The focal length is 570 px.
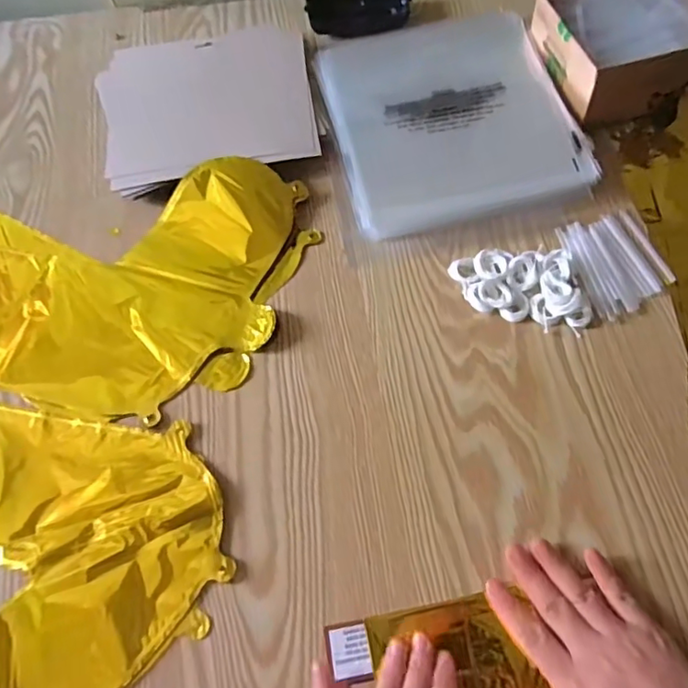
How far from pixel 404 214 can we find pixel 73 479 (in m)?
0.341

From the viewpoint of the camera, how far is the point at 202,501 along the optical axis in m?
0.430

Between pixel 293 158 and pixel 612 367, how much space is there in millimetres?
341

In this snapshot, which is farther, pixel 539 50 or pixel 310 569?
pixel 539 50

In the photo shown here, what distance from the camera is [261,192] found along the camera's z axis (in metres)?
0.526

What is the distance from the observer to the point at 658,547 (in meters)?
0.384

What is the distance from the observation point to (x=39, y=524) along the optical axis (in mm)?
439

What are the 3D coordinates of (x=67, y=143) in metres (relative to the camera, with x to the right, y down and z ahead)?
(-0.282, -0.208, 0.605)

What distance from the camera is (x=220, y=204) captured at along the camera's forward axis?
52.9 centimetres

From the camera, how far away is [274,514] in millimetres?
422

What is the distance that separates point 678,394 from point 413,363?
0.203 metres

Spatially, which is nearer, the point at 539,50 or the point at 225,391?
the point at 225,391

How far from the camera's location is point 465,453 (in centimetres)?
42.4

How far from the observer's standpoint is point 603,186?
20.04 inches

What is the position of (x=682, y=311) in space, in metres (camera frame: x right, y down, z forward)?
(0.278, -0.027, 0.449)

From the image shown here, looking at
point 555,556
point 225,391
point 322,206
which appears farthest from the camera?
point 322,206

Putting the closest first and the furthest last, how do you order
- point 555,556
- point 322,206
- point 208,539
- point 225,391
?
point 555,556, point 208,539, point 225,391, point 322,206

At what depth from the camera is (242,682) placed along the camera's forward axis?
38.3cm

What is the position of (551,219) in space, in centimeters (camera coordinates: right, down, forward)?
(19.0, -11.4, 50.4)

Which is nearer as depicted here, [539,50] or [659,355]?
[659,355]

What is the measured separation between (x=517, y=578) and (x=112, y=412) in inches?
12.73

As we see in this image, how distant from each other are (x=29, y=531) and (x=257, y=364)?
0.656 feet

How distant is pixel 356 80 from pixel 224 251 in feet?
0.727
